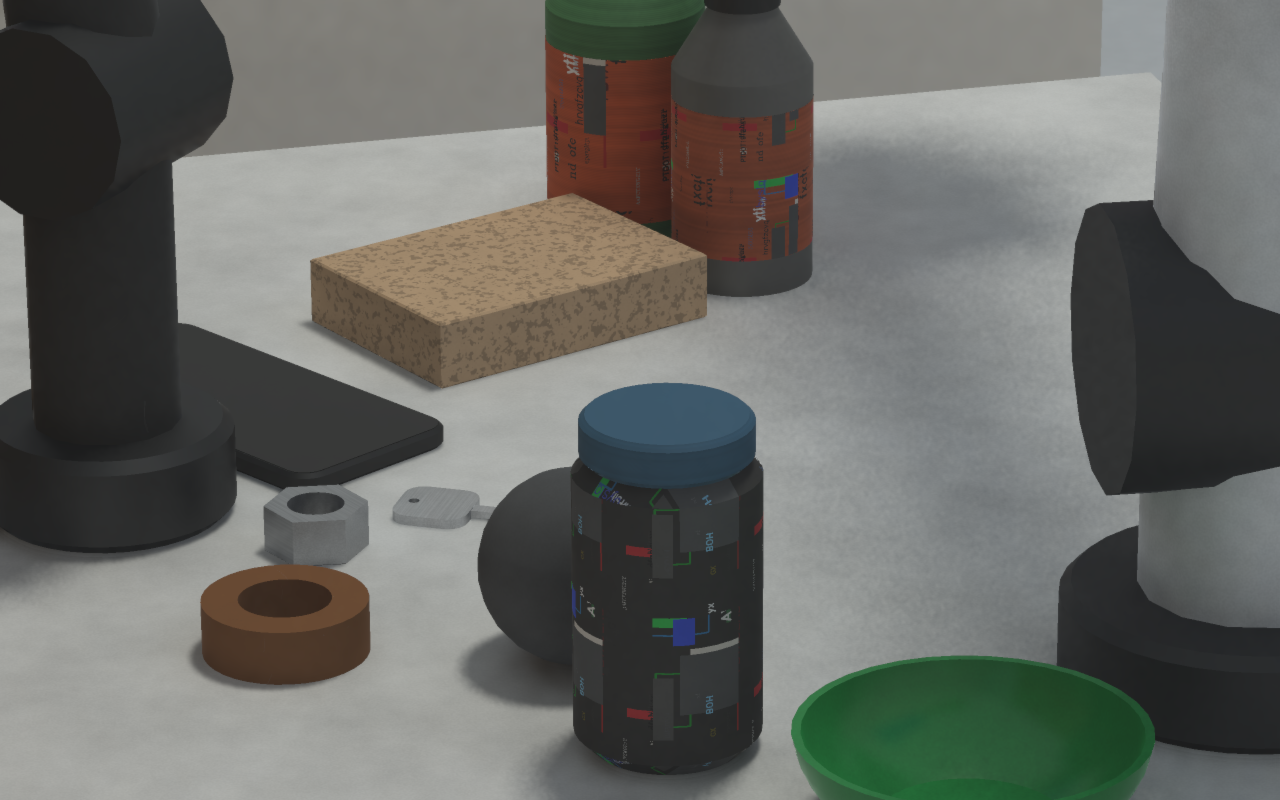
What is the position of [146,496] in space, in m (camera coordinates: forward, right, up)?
(1.977, -0.174, -0.034)

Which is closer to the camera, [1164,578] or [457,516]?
[1164,578]

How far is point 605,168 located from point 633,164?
11 mm

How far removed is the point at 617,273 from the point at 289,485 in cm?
19.6

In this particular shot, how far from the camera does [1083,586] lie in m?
1.869

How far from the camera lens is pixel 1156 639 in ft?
6.000

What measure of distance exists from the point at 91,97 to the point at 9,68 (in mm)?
33

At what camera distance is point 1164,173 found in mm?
1797

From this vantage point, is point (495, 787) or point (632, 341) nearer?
point (495, 787)

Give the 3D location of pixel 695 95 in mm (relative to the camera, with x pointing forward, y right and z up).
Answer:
(2194, 22, 119)

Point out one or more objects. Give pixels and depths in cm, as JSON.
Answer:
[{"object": "key", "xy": [439, 508], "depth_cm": 201.3}, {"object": "jar", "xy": [667, 578], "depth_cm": 178.4}]

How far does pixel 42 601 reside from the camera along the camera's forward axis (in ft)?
6.390

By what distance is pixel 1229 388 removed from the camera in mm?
1791

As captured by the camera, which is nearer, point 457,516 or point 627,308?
point 457,516

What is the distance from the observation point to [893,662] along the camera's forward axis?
181.3 centimetres

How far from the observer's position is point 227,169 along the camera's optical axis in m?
2.361

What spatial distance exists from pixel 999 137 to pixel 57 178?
1.895 feet

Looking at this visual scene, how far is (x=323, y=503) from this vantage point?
6.543ft
